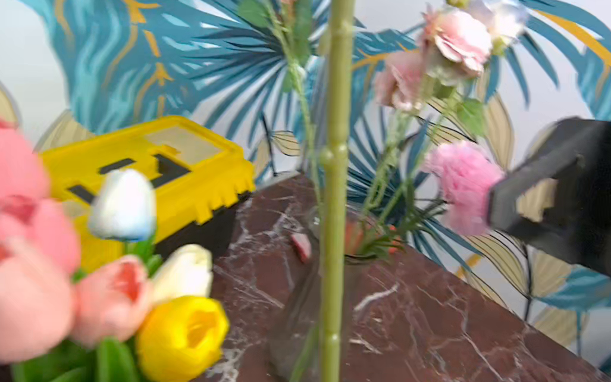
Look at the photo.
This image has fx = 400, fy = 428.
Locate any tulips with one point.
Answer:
x=5, y=298
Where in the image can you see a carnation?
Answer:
x=464, y=186
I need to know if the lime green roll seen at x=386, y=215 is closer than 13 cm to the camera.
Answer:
I'd need a view that shows the lime green roll, and this one doesn't.
